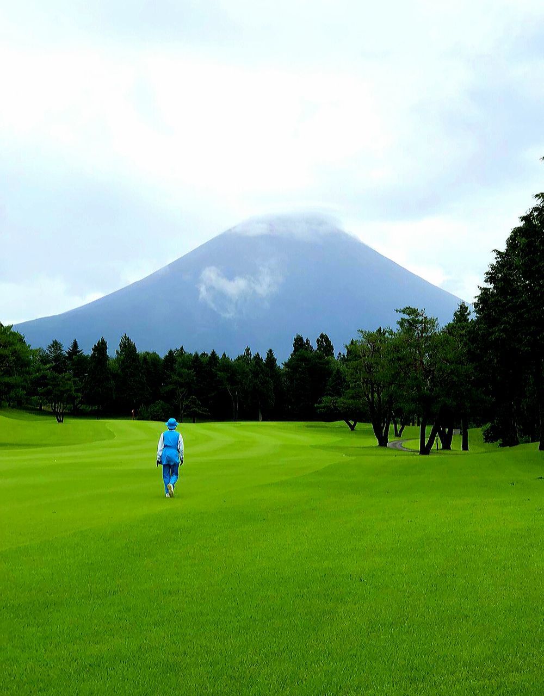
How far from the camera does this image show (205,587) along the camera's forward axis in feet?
25.6

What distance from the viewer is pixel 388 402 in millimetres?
50062

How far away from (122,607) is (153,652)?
1.49 meters

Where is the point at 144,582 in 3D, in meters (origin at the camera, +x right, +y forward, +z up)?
(-1.95, 8.11, -3.59)

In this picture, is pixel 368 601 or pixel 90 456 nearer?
pixel 368 601

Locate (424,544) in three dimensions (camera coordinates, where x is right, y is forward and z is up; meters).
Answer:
(2.89, 10.06, -3.73)

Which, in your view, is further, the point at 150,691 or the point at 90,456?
the point at 90,456

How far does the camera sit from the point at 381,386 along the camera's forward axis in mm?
50969

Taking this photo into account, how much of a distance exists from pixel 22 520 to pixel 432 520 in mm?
9806

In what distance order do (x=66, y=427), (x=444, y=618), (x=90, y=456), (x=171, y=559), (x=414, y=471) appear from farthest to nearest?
(x=66, y=427) → (x=90, y=456) → (x=414, y=471) → (x=171, y=559) → (x=444, y=618)

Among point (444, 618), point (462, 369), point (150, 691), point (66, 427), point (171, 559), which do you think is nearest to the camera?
point (150, 691)

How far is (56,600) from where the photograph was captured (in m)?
7.44

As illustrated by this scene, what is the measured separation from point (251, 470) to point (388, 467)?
6092mm

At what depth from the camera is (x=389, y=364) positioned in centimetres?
4119

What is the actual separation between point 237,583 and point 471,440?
6411cm

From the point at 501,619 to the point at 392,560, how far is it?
8.57 feet

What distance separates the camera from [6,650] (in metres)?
5.91

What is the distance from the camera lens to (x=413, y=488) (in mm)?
18250

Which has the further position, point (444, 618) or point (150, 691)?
point (444, 618)

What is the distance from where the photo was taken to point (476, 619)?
6.58 metres

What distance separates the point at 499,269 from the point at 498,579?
2922cm

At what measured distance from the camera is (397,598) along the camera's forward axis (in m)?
7.29

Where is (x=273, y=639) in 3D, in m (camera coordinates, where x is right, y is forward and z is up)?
(0.02, 6.04, -3.32)
